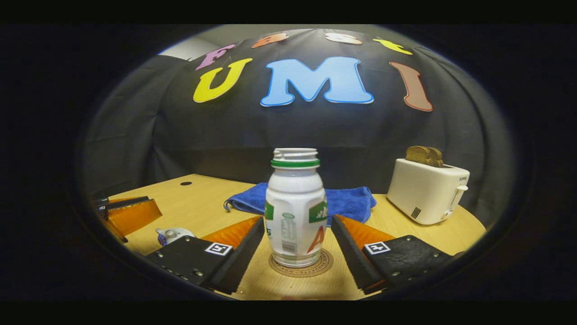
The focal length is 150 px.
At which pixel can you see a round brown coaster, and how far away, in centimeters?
(325, 266), 16.4 centimeters

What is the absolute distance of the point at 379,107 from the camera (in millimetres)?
368

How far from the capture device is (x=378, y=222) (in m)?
0.261

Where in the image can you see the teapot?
[173, 234]

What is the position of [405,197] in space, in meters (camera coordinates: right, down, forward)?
(0.305, 0.060, 0.287)

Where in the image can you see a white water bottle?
[295,211]

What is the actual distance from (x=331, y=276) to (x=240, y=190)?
0.420 m

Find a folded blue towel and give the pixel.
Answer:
[346, 202]

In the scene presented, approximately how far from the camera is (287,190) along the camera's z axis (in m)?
0.120

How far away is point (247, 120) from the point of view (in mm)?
524

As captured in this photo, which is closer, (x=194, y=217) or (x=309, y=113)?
(x=194, y=217)

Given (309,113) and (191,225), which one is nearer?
(191,225)

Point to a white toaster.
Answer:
(425, 190)

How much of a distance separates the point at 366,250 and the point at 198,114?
2.724ft

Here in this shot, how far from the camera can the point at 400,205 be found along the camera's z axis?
30.2 cm

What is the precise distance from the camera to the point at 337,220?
13.6 cm

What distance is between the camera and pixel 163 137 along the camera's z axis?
56.7cm

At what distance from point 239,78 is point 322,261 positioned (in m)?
0.724

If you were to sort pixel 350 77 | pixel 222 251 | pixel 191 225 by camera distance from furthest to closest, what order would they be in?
pixel 350 77
pixel 191 225
pixel 222 251

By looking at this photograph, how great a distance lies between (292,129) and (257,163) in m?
0.200

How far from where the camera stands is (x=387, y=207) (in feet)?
1.062

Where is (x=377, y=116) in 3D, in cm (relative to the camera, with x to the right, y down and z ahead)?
(29.9, -22.5, 38.4)
